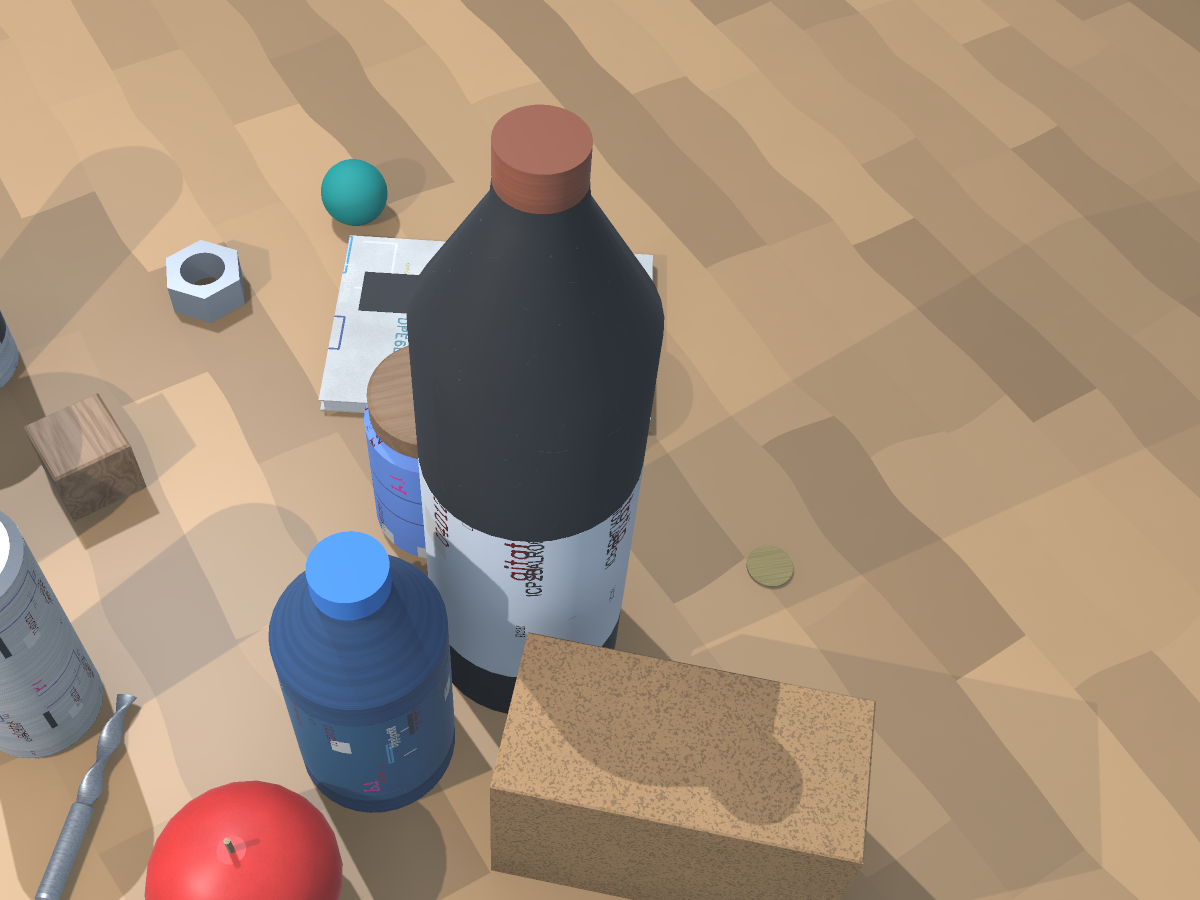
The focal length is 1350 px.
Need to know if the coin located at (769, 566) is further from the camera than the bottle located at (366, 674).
Yes
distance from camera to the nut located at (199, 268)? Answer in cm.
~75.8cm
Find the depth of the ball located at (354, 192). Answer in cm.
~76.7cm
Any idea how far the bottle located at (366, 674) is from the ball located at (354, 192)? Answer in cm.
~35.5cm
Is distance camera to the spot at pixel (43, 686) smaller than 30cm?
No
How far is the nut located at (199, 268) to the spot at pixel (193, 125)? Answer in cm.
~12.9cm
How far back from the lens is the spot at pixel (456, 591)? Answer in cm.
~55.1cm
